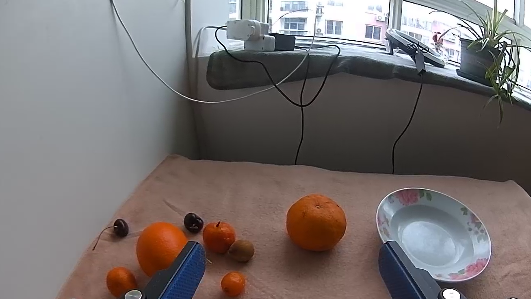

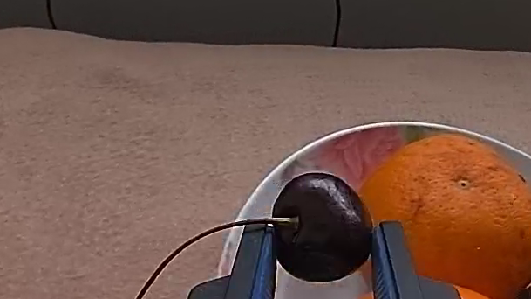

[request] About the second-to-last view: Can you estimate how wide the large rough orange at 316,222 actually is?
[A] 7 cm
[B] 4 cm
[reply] [A]
